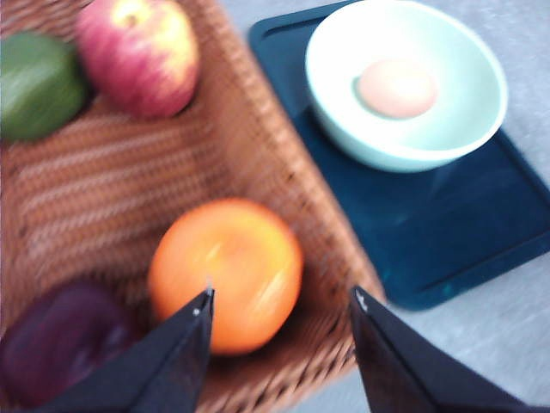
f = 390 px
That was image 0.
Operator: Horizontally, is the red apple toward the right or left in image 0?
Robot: left
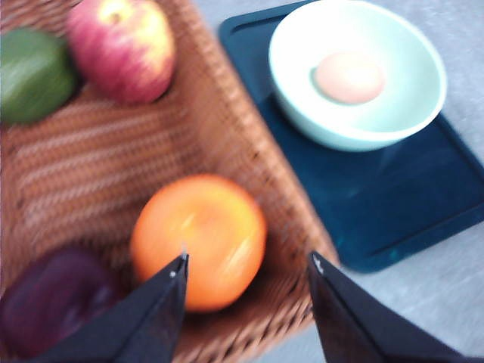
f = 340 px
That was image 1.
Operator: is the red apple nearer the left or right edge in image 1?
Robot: left
